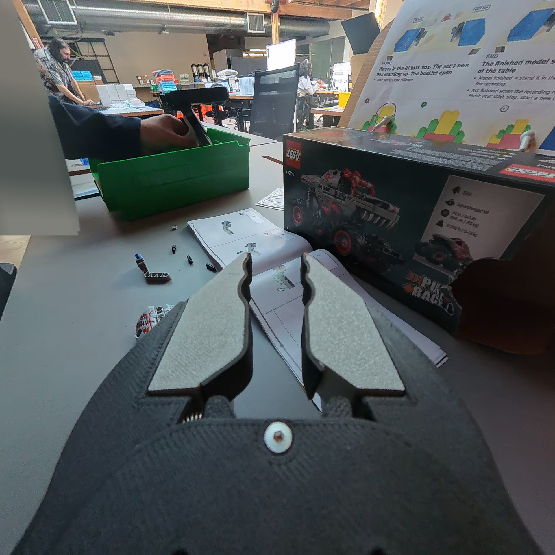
Tell me the distance from the camera to point 76,129. Measure in metres.
Answer:
about 0.420 m
Can you estimate how far point 148,181 is from point 214,472, in metres?
Answer:
about 0.468 m
Depth check: which is nearer the camera, point 148,181 or point 194,304?
Answer:
point 194,304
Measure the straight-line distance from point 327,440 to point 76,129. Measure in metres.
Answer:
about 0.606 m
